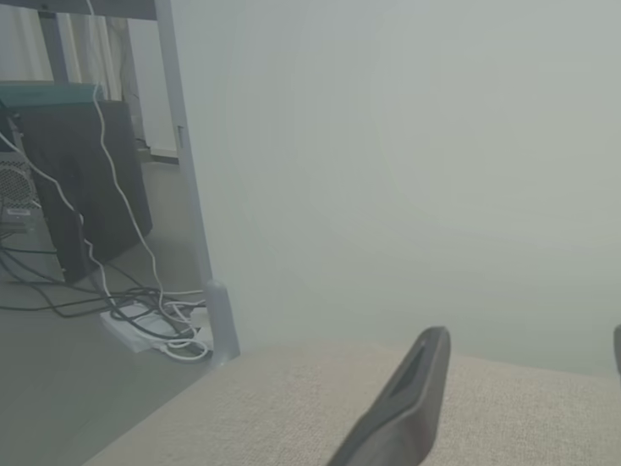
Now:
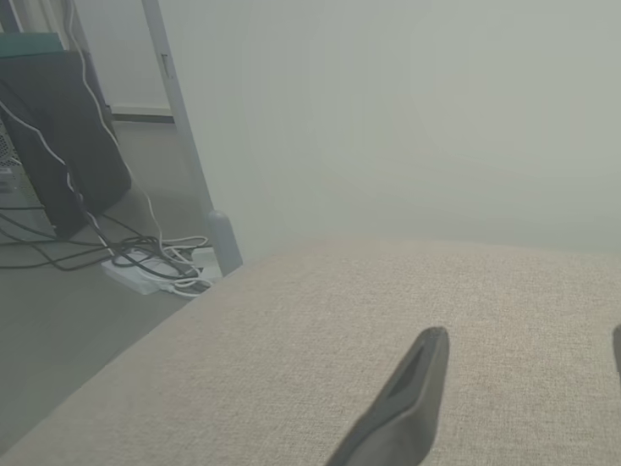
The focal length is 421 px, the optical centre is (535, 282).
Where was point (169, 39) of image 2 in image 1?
[185, 113]
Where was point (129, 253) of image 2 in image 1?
[128, 306]
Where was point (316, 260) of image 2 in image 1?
[285, 386]
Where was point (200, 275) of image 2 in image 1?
[195, 336]
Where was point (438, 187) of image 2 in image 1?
[444, 276]
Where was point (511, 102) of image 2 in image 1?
[526, 197]
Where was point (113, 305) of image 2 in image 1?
[101, 362]
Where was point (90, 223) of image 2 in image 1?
[96, 270]
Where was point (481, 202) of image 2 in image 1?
[488, 294]
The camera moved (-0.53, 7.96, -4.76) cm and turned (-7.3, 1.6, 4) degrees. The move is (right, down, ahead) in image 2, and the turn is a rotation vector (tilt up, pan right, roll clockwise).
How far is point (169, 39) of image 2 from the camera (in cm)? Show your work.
In image 1: (185, 113)
Lens distortion: too large to triangulate
Depth by eye ≈ 60.5 cm
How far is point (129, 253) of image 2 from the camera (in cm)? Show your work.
In image 1: (128, 306)
Lens distortion: too large to triangulate
Depth by eye ≈ 105.8 cm
